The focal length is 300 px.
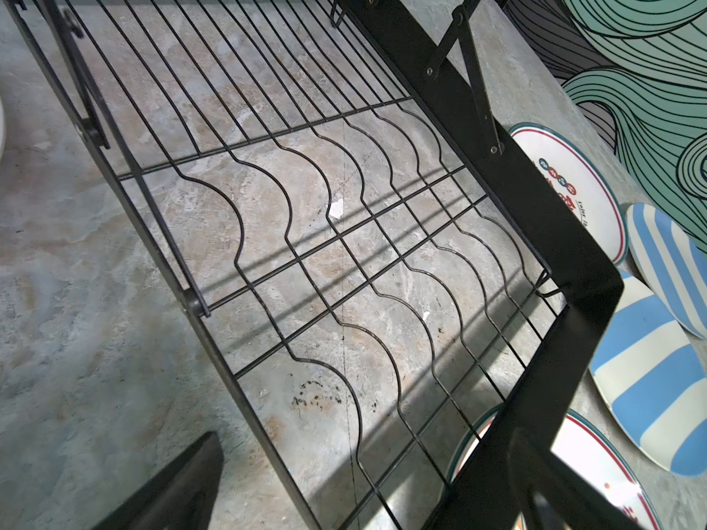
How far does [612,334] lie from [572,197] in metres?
0.180

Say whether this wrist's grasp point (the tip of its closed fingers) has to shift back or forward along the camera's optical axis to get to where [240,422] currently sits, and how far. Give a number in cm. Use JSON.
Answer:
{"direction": "forward", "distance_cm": 7.3}

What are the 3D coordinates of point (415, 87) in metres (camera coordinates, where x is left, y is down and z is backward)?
(-0.064, -0.169, -0.304)

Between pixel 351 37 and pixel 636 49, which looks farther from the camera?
pixel 636 49

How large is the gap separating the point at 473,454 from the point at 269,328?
0.512 ft

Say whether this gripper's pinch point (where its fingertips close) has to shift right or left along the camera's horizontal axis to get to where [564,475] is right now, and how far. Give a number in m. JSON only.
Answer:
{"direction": "right", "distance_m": 0.047}

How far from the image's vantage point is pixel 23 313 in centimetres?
15.6

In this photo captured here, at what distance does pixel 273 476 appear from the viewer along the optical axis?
16.2cm

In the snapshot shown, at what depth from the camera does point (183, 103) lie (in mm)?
227

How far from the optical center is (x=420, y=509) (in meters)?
0.178

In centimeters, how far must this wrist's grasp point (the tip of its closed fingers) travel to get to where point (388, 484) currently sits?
11.3

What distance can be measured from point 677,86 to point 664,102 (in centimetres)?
2.4

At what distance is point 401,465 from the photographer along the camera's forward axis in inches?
7.28

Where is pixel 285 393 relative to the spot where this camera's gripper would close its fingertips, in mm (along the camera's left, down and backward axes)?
(45, 20, -85)

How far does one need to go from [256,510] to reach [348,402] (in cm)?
6.9

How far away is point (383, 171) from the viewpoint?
0.886 ft

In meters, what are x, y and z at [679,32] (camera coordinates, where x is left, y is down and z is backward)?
(-0.518, -0.345, -0.455)

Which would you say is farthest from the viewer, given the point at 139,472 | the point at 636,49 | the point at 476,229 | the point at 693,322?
the point at 636,49

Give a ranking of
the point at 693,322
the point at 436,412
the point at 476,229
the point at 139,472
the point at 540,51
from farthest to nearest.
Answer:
the point at 540,51 > the point at 693,322 > the point at 476,229 > the point at 436,412 > the point at 139,472

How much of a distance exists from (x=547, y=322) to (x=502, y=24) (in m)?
0.552

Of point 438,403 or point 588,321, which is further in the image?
point 588,321

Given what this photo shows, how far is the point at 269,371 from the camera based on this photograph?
7.12 inches

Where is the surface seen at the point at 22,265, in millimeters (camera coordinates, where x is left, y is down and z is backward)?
(174, 0, -164)

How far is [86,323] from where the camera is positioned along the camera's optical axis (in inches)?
6.41

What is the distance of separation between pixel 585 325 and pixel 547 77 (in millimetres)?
493

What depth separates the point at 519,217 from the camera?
27.9cm
